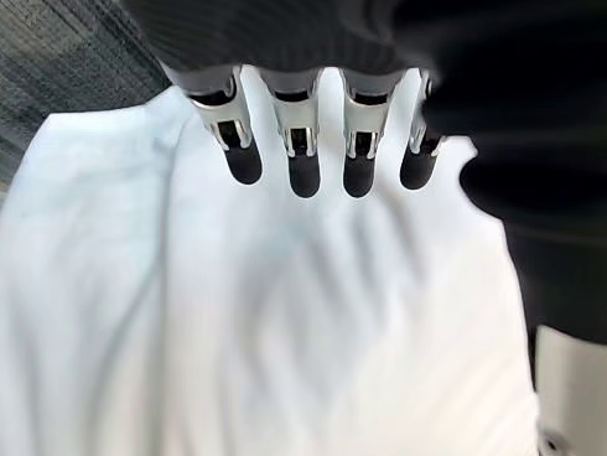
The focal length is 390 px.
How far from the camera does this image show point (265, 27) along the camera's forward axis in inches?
2.90

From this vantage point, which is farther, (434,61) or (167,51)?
(167,51)

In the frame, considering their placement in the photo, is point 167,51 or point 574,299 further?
point 167,51

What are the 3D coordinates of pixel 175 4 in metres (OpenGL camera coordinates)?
(-0.022, 0.039, -0.073)

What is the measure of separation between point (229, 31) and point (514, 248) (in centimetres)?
6.5

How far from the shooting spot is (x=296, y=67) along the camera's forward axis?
3.33 inches

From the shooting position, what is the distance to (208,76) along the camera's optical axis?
10.4 centimetres

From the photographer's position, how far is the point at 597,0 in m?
0.041

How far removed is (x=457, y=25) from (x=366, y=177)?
13.3 centimetres

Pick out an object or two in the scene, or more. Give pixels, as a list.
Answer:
- white duvet [233,362]

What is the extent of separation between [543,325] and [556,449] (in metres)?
0.030

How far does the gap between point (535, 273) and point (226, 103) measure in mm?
103

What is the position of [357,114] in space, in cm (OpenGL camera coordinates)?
(2.0, 4.1, -14.4)

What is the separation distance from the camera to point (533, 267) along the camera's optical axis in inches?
2.46

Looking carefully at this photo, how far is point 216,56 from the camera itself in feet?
0.281

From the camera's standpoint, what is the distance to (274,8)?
0.069 meters

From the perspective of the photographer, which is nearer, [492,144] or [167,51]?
[492,144]

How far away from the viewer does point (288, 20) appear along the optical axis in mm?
71
